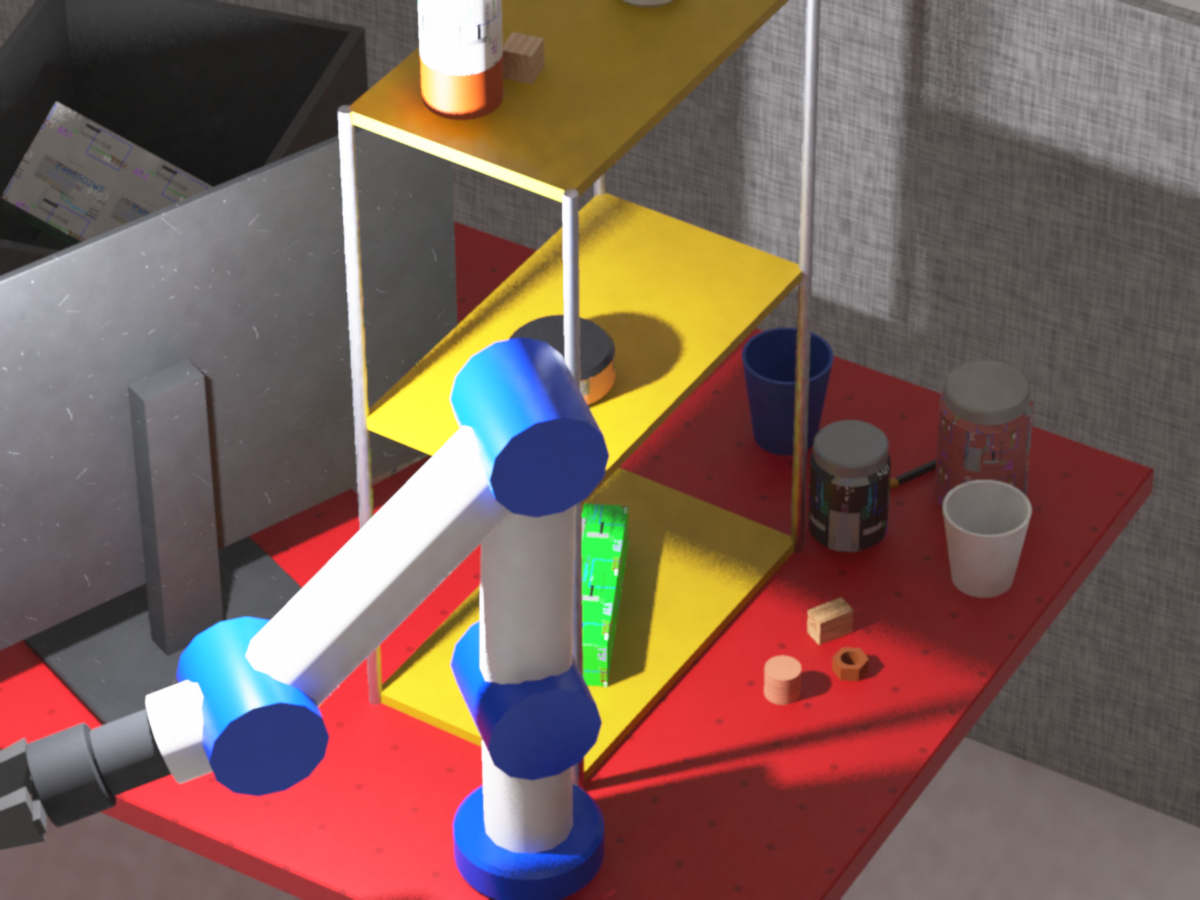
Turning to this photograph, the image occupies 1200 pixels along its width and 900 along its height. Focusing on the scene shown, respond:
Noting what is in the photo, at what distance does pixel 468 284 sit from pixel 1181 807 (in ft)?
3.154

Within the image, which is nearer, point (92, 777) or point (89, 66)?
point (92, 777)

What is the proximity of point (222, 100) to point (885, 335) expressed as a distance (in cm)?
69.7

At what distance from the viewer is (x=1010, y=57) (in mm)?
4029

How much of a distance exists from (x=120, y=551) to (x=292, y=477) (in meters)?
0.166

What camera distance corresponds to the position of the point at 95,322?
3.441 m

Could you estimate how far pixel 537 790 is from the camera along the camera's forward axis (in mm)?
3397

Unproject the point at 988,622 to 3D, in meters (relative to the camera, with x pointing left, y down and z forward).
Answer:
(-0.324, 0.144, 3.694)

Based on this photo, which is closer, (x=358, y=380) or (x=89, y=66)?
(x=358, y=380)

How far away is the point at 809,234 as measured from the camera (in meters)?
3.550

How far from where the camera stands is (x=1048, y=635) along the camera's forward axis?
174.13 inches

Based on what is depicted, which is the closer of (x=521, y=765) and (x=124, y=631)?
(x=521, y=765)

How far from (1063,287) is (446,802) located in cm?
93.9

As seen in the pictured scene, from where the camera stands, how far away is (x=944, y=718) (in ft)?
11.826

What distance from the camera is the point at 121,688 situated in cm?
362.3

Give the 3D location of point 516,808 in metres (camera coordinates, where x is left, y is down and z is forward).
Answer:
(0.064, 0.275, 3.409)

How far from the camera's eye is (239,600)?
3706 millimetres
